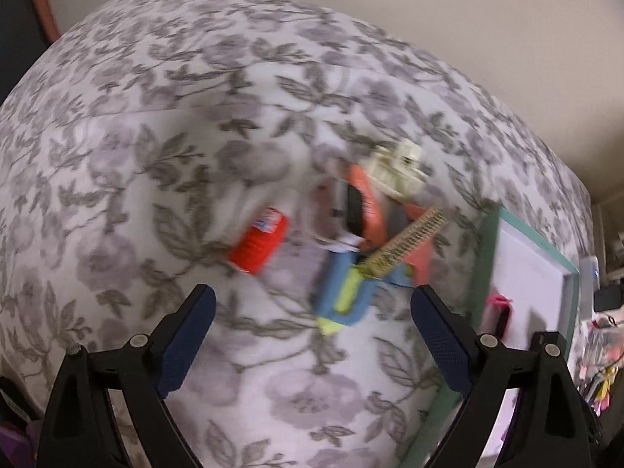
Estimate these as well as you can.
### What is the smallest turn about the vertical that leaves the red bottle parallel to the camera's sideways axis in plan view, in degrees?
56

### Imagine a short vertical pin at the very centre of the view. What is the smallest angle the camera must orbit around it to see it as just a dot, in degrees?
17

